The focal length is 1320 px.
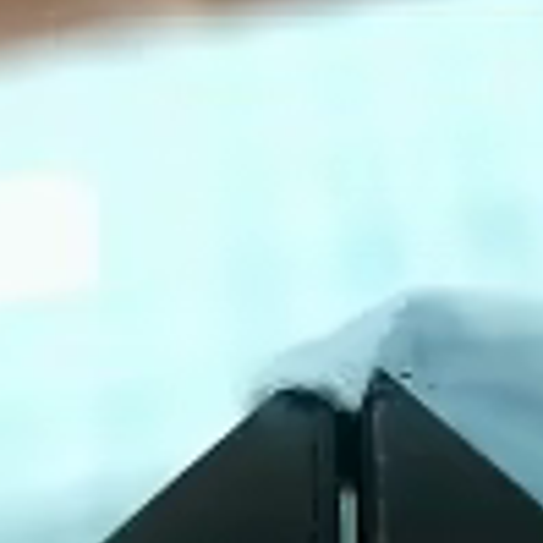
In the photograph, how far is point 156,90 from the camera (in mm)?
875

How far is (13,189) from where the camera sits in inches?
33.76

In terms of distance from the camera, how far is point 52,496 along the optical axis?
0.73 metres

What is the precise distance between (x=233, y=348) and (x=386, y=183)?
0.14 metres

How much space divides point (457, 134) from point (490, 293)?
0.12 meters

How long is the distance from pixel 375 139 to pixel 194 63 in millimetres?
145

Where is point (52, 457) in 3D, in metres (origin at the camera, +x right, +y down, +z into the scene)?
(-0.121, 0.103, 0.747)

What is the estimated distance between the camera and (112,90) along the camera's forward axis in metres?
0.88

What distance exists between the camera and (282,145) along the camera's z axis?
2.726 feet

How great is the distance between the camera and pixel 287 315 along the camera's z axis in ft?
2.50

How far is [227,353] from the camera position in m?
0.76

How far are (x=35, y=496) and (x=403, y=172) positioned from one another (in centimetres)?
28.4

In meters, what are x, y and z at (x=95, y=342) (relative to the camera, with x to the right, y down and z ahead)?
(-0.102, 0.041, 0.782)

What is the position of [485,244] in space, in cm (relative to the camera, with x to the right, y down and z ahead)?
(12.4, -1.6, 75.8)

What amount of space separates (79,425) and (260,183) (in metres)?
0.18

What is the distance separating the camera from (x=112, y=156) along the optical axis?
2.802 ft

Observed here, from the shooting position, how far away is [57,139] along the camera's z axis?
2.858 ft

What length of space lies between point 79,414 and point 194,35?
282 millimetres
